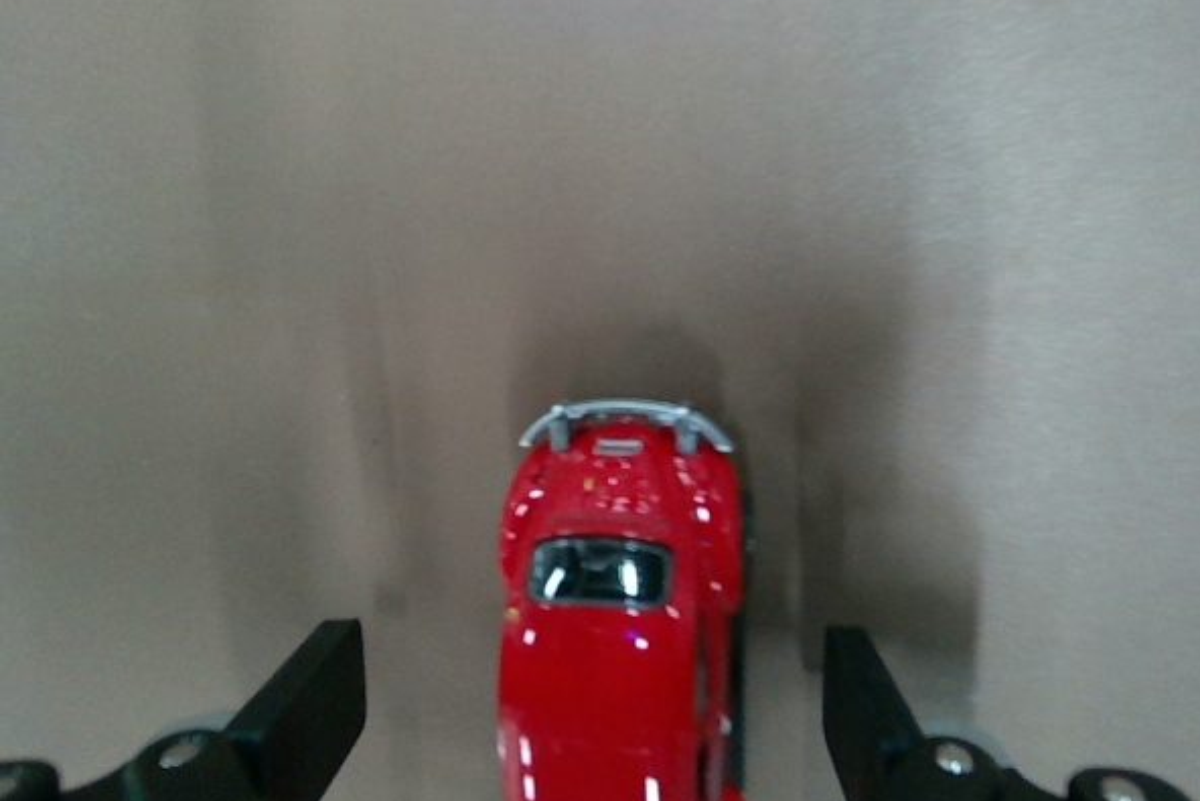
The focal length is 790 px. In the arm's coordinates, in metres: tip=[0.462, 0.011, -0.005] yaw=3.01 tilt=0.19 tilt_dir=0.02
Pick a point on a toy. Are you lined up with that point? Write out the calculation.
Toy: pixel (623, 510)
Spot straight below the gripper: (601, 645)
Gap right in the image ≈ 0.012 m
Gap up in the image ≈ 0.040 m
Image right, in the arm's axes = (cos(yaw), sin(yaw)) = (cos(3.01), sin(3.01)) = (-0.991, 0.131)
Image up, in the arm's axes = (-sin(yaw), cos(yaw)) = (-0.131, -0.991)
Move = gap right × image right + gap up × image up = 0.012 × (-0.991, 0.131) + 0.040 × (-0.131, -0.991) = (-0.017, -0.038) m
New position = tip + move = (0.462, 0.011) + (-0.017, -0.038) = (0.445, -0.027) m
Distance to move = √((-0.017)² + (-0.038)²) = 0.042 m
Lined up (within 0.02 m)? 0.042 ≥ 0.02, so no
